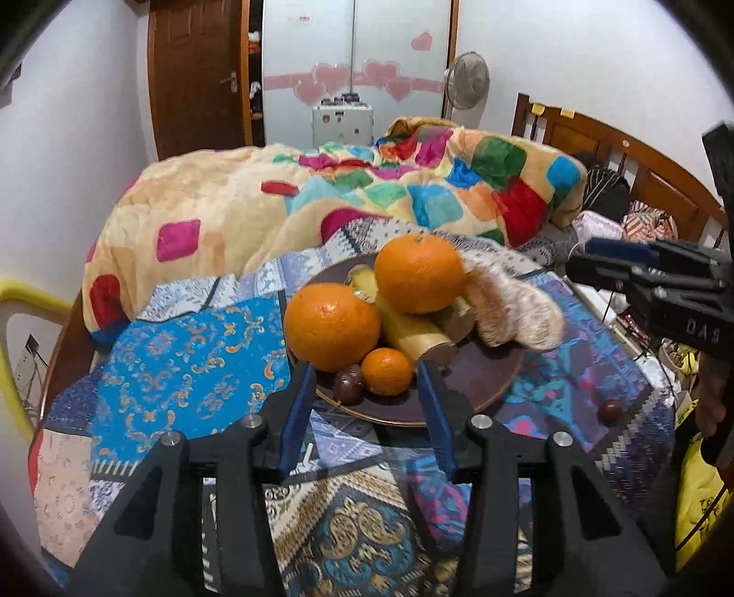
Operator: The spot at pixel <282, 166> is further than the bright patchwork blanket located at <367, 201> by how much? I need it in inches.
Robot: 5.5 inches.
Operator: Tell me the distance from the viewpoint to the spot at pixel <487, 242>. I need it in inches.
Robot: 14.6 inches.
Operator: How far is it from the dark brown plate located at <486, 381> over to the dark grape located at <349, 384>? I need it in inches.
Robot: 3.8 inches.
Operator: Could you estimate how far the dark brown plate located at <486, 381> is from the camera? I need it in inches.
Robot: 7.2 inches.
